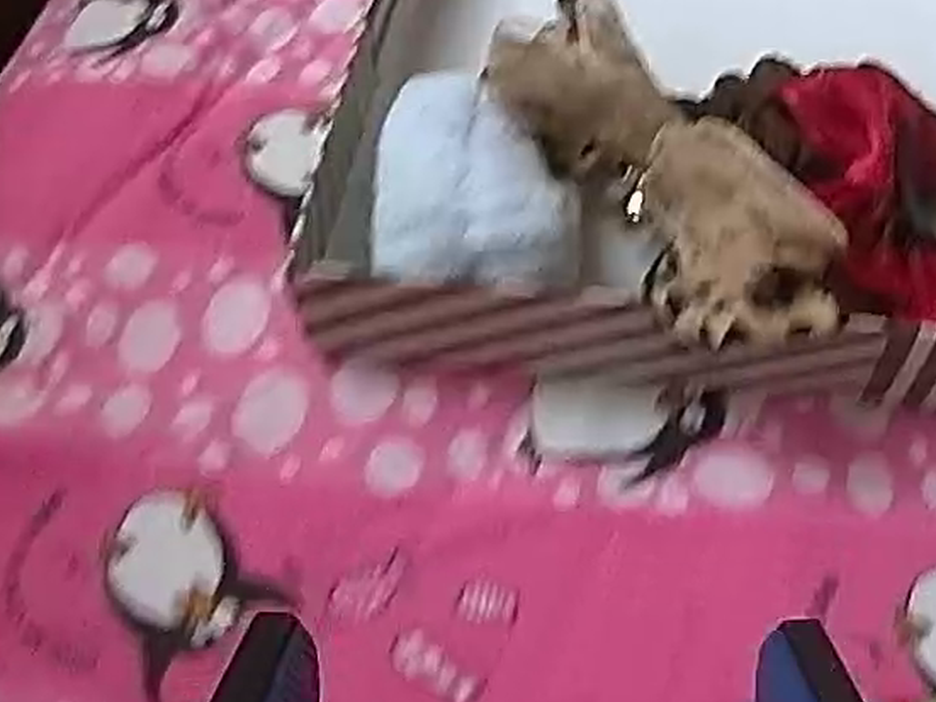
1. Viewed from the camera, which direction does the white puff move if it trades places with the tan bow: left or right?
Right.
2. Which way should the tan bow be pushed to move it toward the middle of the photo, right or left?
Left.
